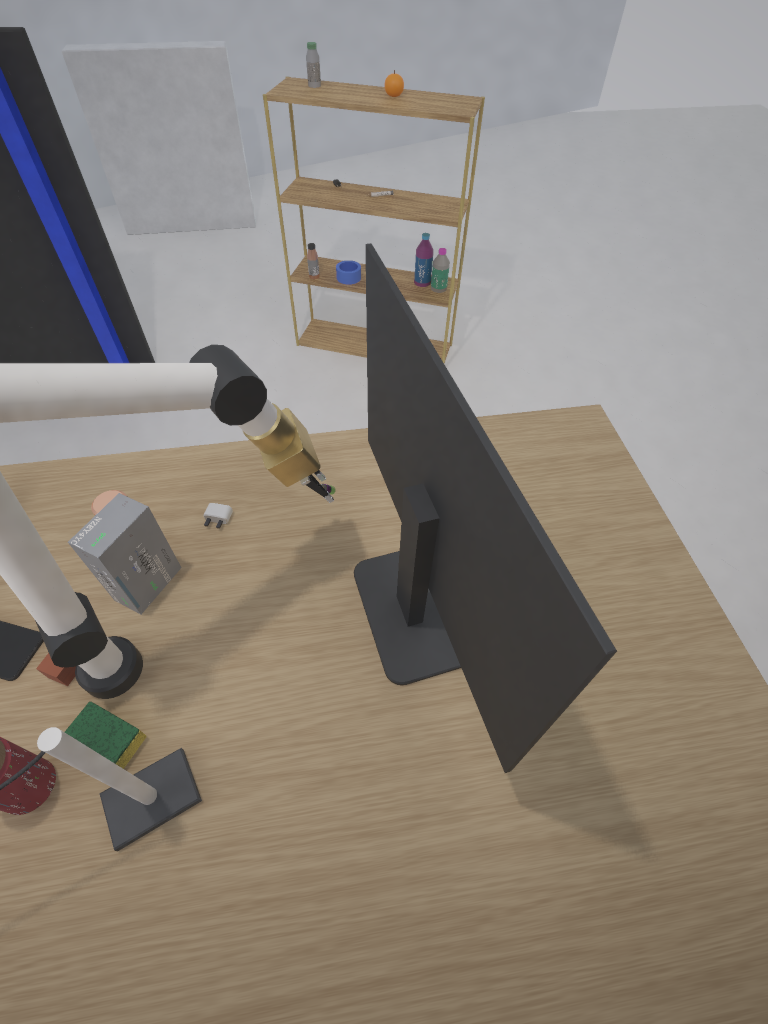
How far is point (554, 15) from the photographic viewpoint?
12.591 ft

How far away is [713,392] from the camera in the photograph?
2.319 meters

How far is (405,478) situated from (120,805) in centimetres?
55.0

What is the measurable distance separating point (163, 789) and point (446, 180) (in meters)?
3.938

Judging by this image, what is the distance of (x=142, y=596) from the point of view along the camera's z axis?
83.5cm

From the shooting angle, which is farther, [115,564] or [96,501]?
[96,501]

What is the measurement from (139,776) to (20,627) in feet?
1.046

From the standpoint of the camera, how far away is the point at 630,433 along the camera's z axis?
7.085 ft

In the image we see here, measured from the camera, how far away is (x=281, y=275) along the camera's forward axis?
2847mm

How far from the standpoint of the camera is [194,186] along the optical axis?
2.946m

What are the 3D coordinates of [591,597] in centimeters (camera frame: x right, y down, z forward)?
(33.7, 13.9, 87.9)

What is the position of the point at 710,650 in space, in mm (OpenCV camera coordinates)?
(499, 212, 826)

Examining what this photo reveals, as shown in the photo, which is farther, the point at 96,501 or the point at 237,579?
the point at 237,579

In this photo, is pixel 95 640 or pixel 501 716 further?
pixel 95 640

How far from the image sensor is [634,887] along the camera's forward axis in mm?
643

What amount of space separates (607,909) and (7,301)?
98.63 inches

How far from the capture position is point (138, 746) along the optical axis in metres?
0.727
